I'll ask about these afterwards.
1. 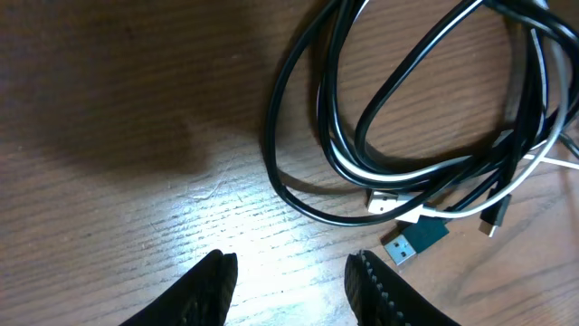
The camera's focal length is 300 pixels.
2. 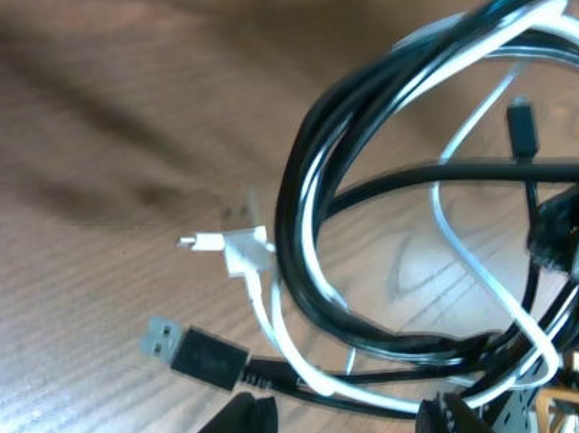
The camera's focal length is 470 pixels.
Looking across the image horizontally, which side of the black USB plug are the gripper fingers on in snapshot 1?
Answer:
Left.
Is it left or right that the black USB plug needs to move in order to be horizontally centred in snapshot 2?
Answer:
Right.
